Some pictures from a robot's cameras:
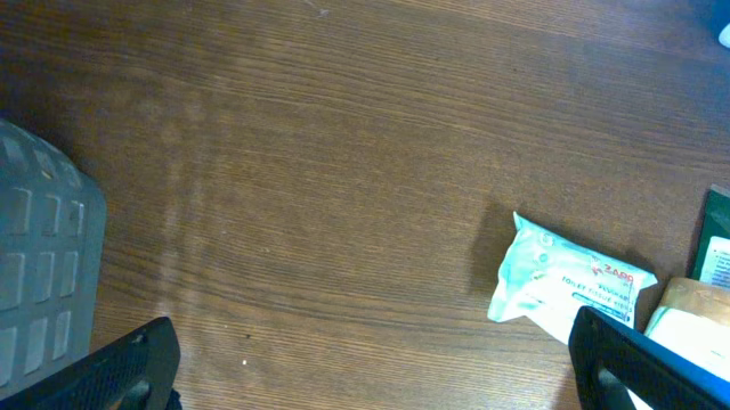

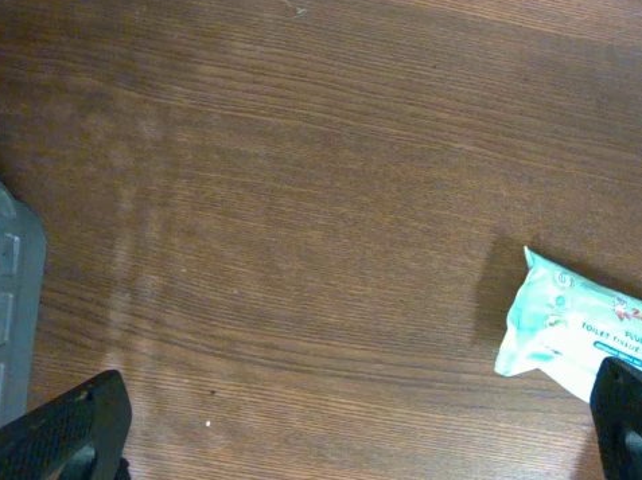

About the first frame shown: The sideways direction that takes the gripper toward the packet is right.
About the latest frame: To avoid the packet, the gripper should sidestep left.
